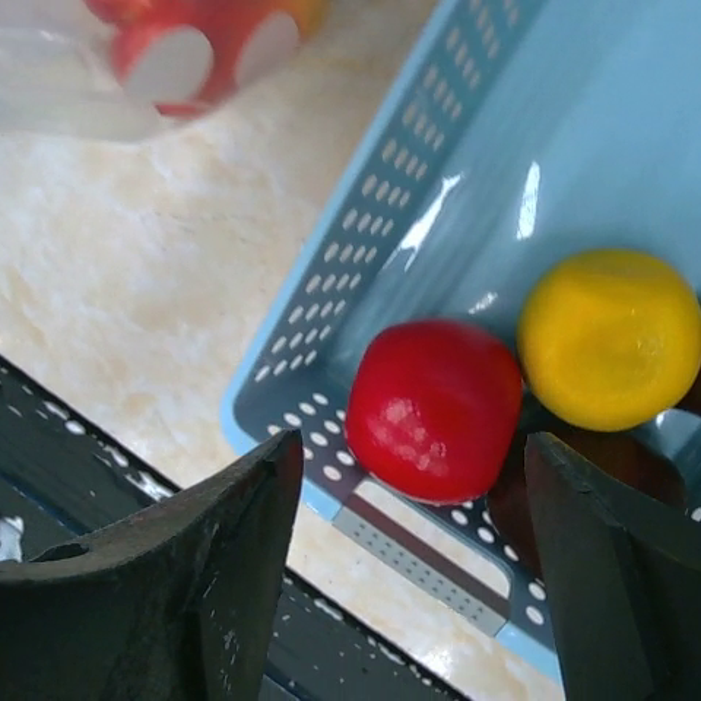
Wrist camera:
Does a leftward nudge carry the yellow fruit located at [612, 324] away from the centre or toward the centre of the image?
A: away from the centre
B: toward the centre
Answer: B
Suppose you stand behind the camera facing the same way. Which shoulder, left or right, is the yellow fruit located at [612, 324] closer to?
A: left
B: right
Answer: B
